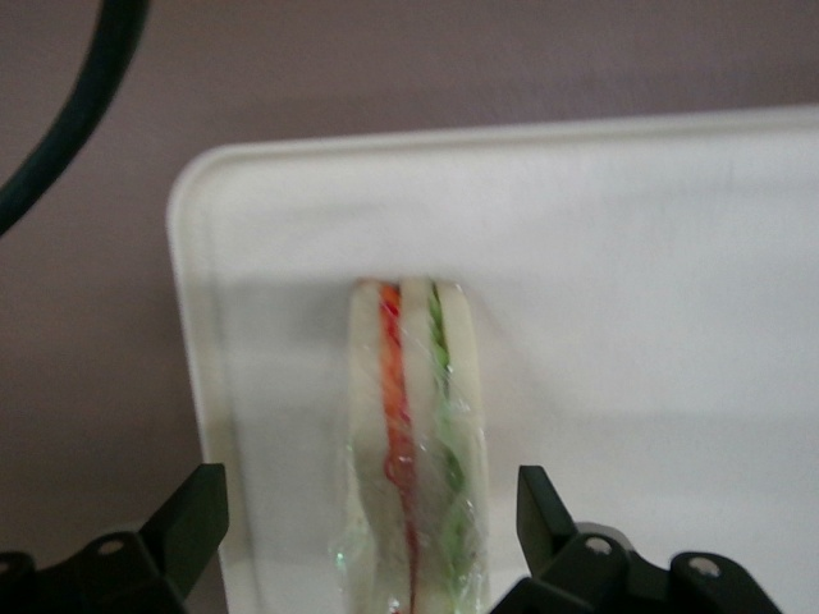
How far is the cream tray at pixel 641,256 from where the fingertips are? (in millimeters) 139 millimeters
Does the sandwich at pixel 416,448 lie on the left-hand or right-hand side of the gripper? right
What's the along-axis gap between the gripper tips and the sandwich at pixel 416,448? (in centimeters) 0.6 centimeters
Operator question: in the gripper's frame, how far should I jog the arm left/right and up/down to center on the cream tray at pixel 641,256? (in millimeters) right: 108 millimeters and up: 68 millimeters
